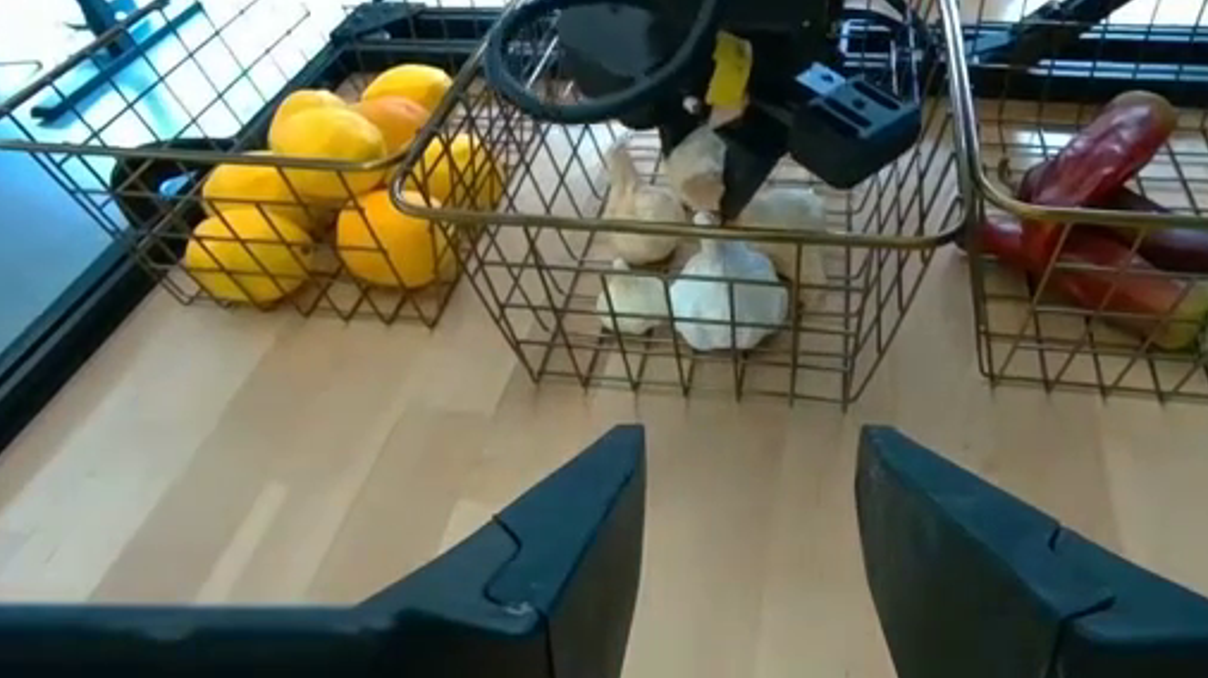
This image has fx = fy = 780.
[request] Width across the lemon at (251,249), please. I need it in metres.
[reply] around 0.063 metres
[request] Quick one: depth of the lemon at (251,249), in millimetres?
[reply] around 411 millimetres
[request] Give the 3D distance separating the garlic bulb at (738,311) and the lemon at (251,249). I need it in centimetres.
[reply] around 26.2 centimetres
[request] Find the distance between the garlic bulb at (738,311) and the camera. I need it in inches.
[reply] around 14.6 inches
